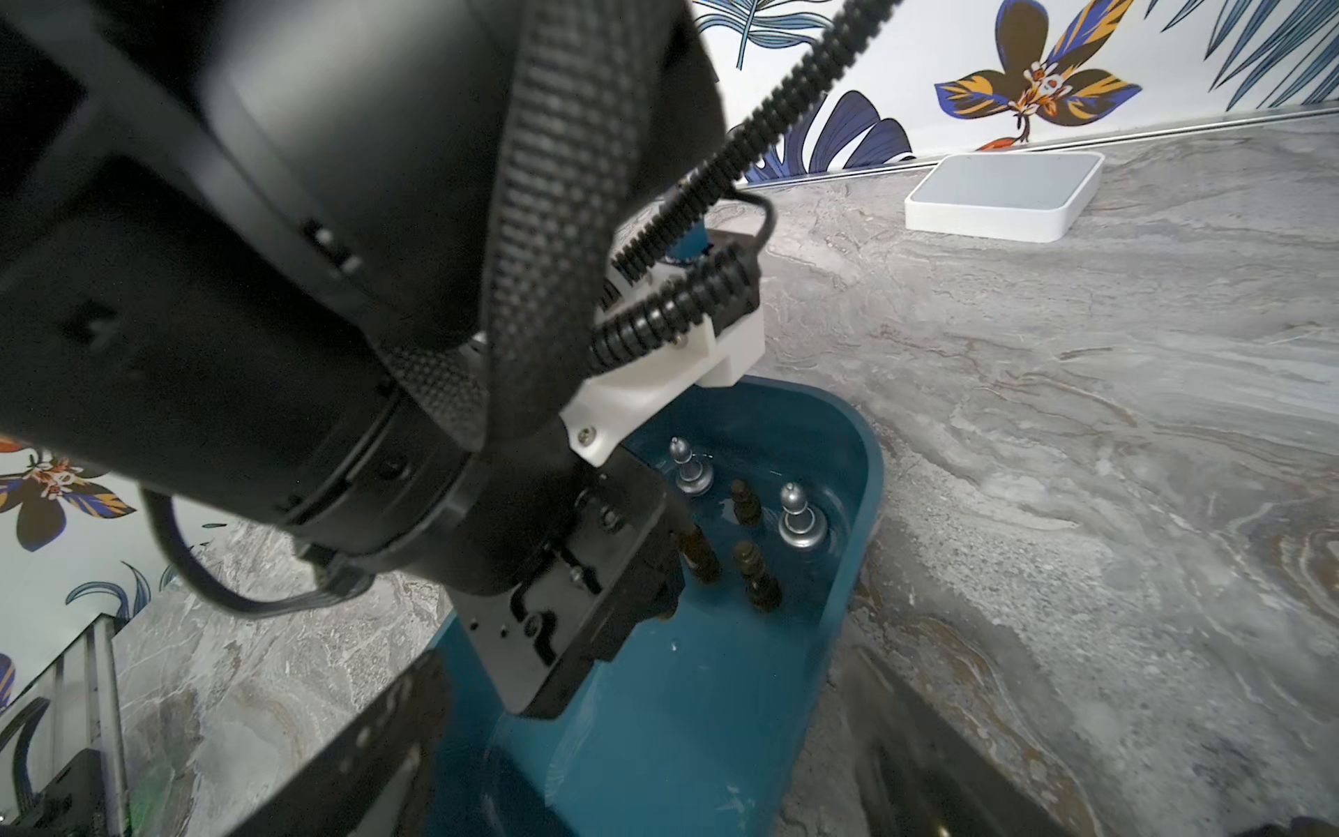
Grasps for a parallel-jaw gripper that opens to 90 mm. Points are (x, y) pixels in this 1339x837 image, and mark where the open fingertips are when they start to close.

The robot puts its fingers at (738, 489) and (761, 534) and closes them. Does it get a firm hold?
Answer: Yes

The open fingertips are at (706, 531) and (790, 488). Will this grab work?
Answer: No

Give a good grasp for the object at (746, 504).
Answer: [[727, 528], [770, 492]]

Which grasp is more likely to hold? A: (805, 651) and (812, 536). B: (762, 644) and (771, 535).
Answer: B

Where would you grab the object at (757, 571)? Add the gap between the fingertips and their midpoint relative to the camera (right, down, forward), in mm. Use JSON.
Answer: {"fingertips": [[729, 603], [794, 571]], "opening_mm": 36, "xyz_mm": [56, 82, 232]}

